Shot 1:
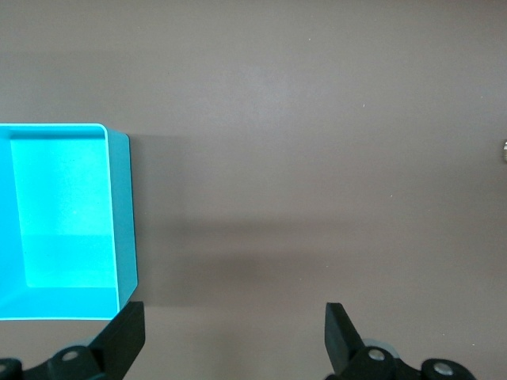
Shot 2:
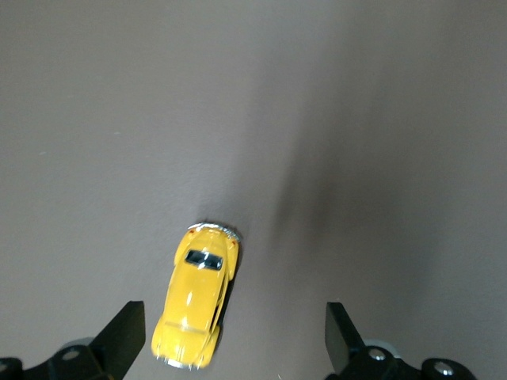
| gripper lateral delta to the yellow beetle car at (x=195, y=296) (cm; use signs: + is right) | -3.1 |
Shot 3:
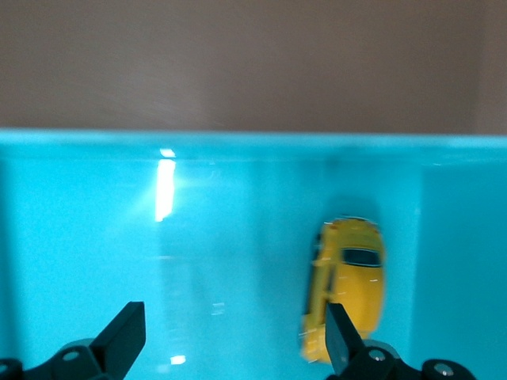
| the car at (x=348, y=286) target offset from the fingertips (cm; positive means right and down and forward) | 6.8, -0.2, 2.6 |
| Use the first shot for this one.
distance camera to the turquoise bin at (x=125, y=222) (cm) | 53.3 |
